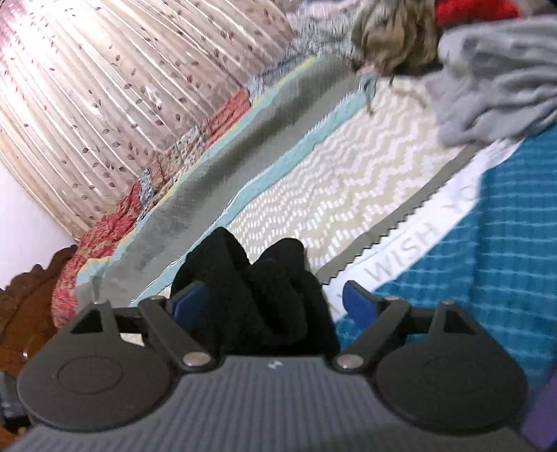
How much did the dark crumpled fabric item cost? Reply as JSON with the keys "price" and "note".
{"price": null, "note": "The photo doesn't show what it cost, so I can't tell."}
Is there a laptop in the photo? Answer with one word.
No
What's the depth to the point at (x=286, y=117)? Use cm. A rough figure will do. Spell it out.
Fifty-seven centimetres.
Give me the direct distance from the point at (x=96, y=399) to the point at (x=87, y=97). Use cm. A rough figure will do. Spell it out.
One hundred fifty-seven centimetres.
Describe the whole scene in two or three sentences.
A wide-angle view looks across a surface covered with a striped, zigzag-patterned cloth, with a dark crumpled fabric item lying near the gripper. More fabric items, including grey and red ones, are piled towards the far side. The dark gripper's two rounded parts are visible at the bottom of the view.
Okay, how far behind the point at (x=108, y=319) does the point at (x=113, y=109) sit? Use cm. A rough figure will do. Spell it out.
Ninety-nine centimetres.
